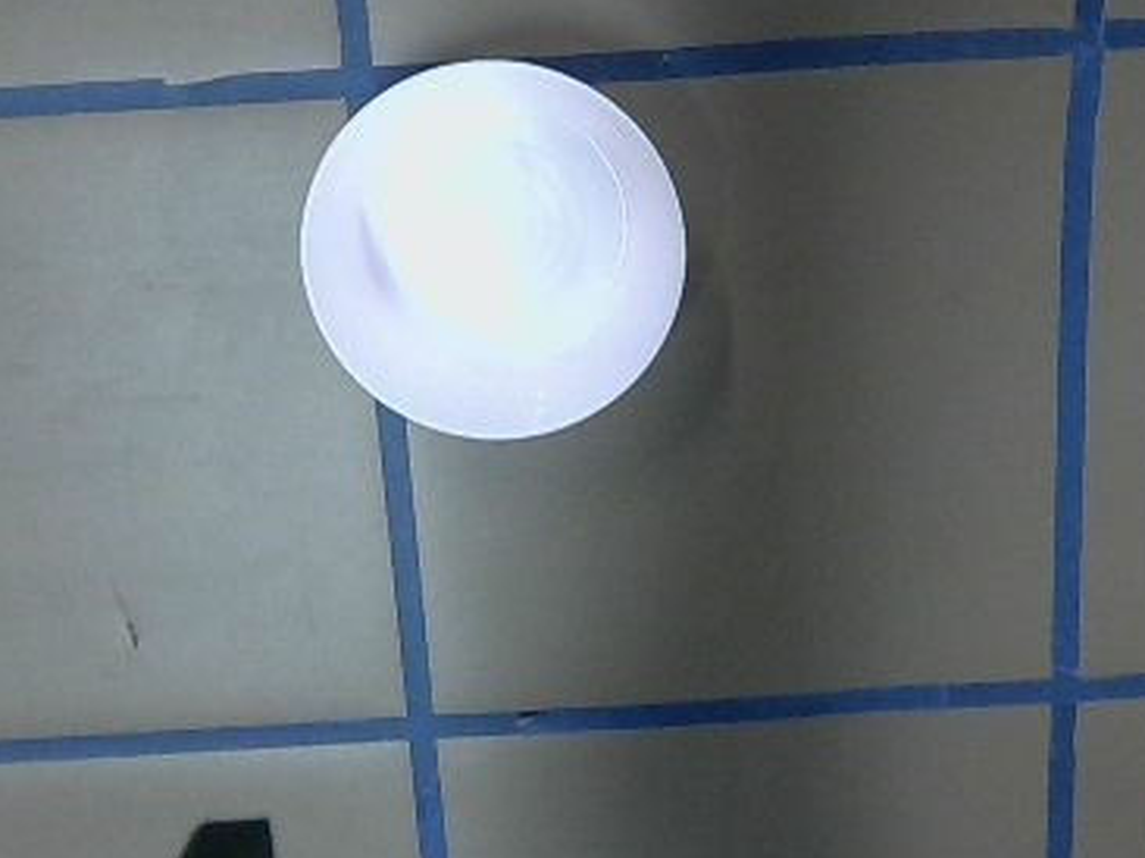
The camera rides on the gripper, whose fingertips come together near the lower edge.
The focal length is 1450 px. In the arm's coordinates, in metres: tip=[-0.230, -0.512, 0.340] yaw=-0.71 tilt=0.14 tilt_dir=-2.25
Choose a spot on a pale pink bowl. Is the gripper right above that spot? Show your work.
Pale pink bowl: pixel (495, 248)
Going straight down, the gripper lands at: (634, 252)
Offset right in the image ~ -0.047 m
Offset up in the image ~ -0.001 m
Image right, in the arm's axes = (cos(yaw), sin(yaw)) = (cos(-0.71), sin(-0.71)) = (0.758, -0.652)
Image up, in the arm's axes = (-sin(yaw), cos(yaw)) = (0.652, 0.758)
Move = offset right * image right + offset up * image up = -0.047 * (0.758, -0.652) + (-0.001) * (0.652, 0.758) = (-0.036, 0.030) m
Goal = tip + move = (-0.230, -0.512) + (-0.036, 0.030) = (-0.266, -0.482) m
Distance to move = sqrt((-0.036)**2 + 0.030**2) = 0.047 m
Lined up (within 0.02 m)? 0.047 >= 0.02, so no
